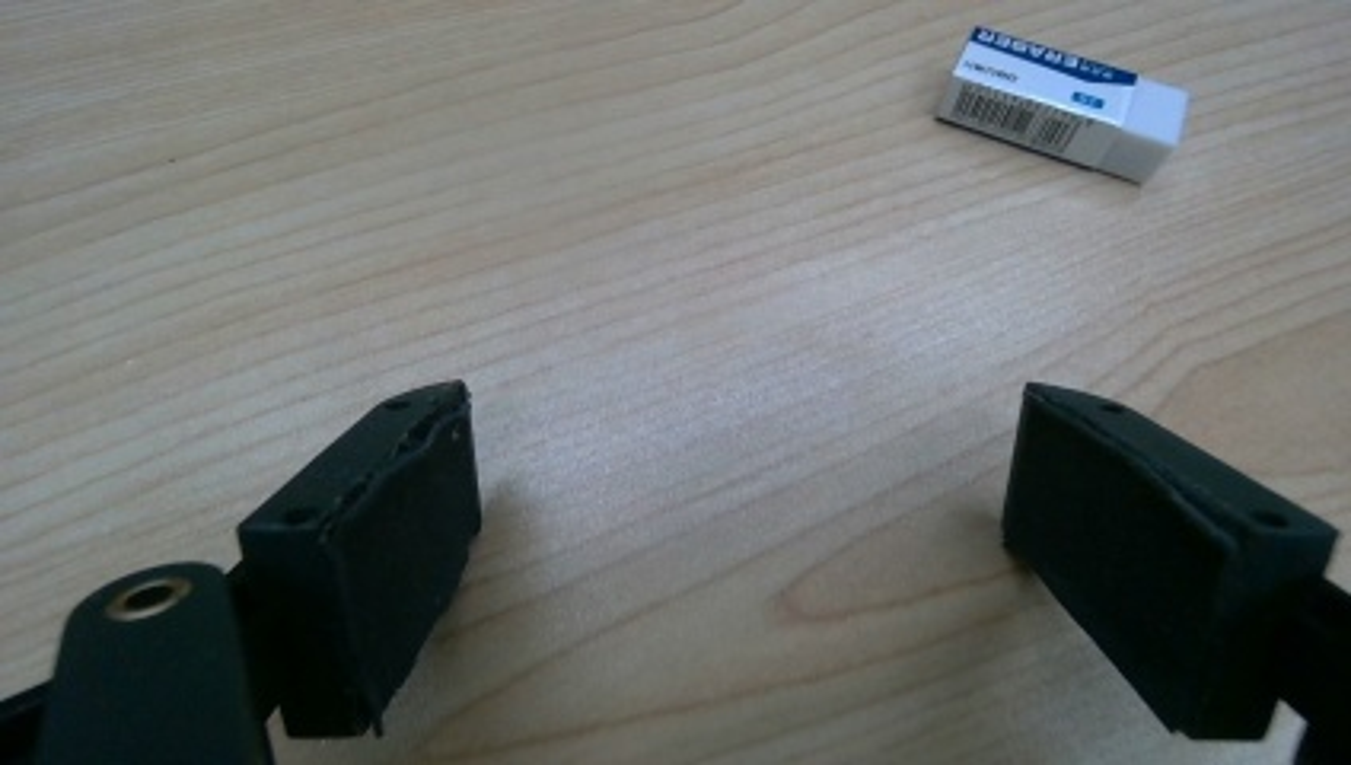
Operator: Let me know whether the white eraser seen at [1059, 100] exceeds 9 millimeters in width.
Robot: yes
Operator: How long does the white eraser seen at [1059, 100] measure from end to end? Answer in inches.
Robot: around 1.7 inches
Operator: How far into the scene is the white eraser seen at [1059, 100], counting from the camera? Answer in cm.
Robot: 13.0 centimeters or so.
